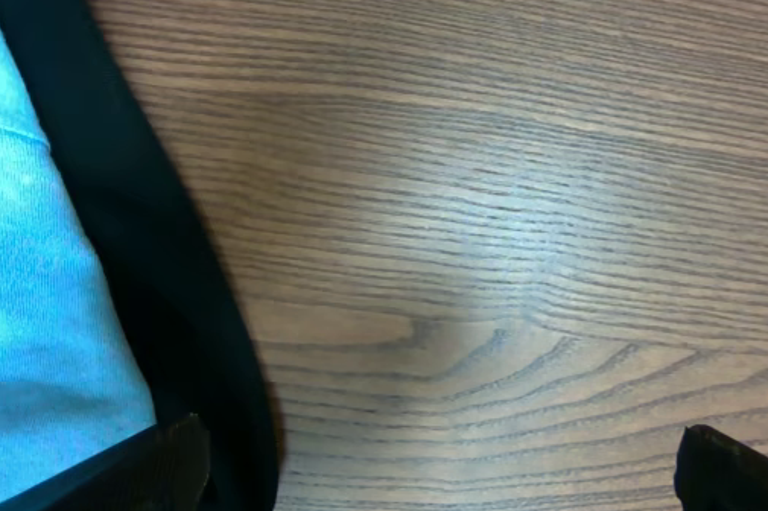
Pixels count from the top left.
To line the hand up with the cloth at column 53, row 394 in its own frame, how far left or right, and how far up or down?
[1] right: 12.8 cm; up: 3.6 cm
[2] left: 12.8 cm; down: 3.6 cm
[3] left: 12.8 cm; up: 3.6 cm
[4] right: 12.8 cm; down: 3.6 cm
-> 2
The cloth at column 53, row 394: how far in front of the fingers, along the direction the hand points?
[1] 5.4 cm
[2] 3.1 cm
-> 1
